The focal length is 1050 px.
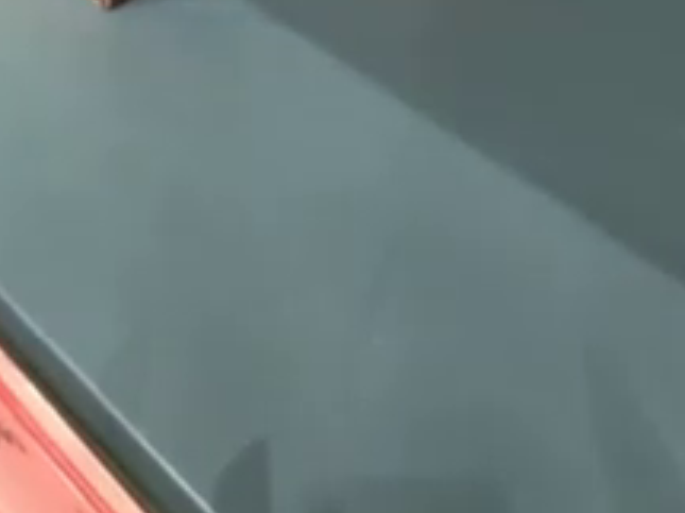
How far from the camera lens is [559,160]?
0.973ft

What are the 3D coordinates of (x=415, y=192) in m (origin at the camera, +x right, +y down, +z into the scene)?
(0.020, -0.018, 0.286)

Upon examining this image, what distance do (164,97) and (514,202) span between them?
106 mm

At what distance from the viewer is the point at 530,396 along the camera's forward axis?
0.248 metres

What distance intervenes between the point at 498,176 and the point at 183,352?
0.100 metres

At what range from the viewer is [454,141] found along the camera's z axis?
0.300m

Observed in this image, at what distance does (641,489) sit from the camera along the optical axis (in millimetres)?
235

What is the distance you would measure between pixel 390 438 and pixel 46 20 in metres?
0.179

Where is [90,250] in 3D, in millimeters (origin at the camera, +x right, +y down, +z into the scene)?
(-64, -2, 270)

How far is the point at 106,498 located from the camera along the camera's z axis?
223mm

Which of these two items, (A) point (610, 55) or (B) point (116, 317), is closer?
(B) point (116, 317)

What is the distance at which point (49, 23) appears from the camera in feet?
1.072

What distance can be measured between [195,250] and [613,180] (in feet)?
0.379

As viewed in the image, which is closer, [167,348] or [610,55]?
[167,348]

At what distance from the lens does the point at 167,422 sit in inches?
9.38

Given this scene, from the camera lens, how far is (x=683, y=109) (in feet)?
1.021

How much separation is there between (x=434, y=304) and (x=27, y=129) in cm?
12.7

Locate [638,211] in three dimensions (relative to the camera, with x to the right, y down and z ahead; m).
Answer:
(0.079, -0.013, 0.285)

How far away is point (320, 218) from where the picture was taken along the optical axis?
279 millimetres

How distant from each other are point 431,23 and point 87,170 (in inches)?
4.74
